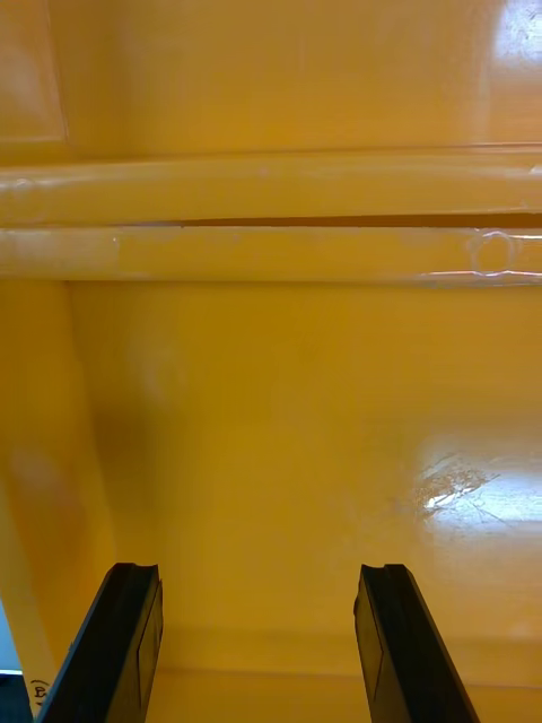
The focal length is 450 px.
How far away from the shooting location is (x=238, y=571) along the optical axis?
257mm

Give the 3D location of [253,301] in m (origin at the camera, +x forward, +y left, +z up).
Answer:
(0.196, 0.003, 0.026)

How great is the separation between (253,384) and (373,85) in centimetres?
13.1

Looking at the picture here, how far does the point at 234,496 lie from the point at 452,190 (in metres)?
0.180

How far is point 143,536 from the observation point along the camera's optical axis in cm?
25.0

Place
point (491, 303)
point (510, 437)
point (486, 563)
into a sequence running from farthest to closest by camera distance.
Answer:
1. point (486, 563)
2. point (510, 437)
3. point (491, 303)

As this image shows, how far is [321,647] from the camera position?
10.94 inches

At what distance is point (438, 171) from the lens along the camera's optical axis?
0.376ft

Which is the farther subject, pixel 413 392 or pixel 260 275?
pixel 413 392

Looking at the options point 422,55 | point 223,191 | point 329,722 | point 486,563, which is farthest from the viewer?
point 329,722

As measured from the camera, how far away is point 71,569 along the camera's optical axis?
211 millimetres

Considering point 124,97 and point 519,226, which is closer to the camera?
point 519,226

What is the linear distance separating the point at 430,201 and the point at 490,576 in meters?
0.227

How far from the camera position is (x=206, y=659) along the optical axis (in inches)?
11.28

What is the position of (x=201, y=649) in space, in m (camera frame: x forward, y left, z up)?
(0.283, 0.038, -0.184)

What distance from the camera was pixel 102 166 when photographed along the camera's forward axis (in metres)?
0.118

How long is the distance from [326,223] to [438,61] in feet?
0.305

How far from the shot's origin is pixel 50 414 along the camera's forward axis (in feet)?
0.626

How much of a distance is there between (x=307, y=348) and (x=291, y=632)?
18.7 centimetres

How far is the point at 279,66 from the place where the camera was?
0.161 metres

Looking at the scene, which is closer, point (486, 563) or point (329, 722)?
point (486, 563)

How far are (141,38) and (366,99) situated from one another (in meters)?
0.085

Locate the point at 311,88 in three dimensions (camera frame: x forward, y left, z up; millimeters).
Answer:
(164, -18, 101)
